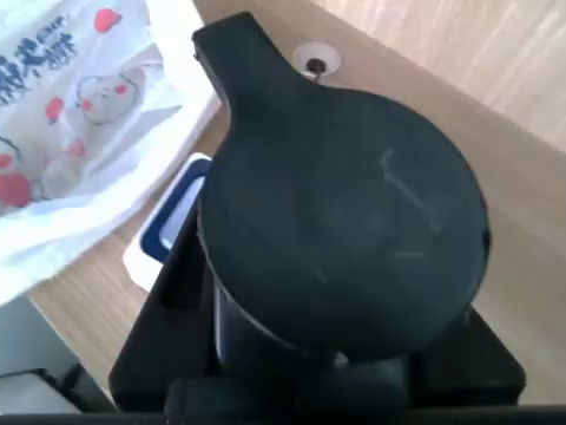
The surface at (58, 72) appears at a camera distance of 37.7cm.
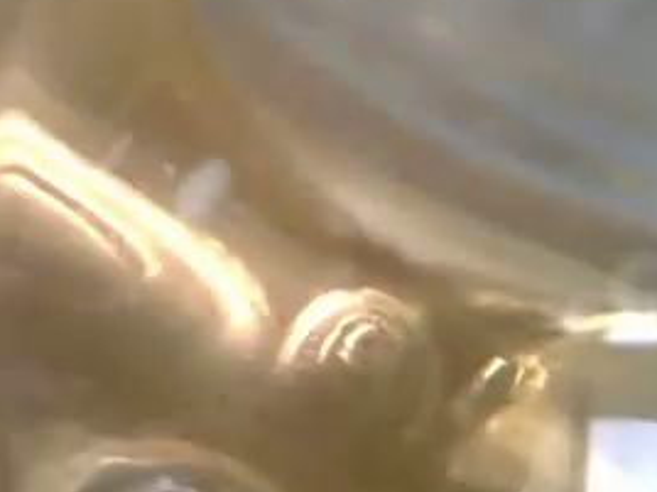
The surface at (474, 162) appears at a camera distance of 24.9cm.
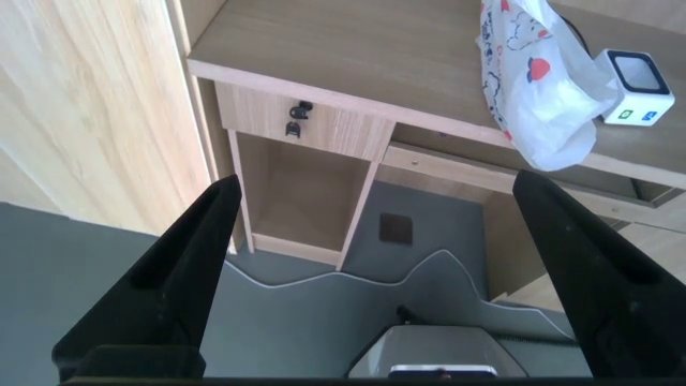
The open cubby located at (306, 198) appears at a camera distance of 108.2cm.
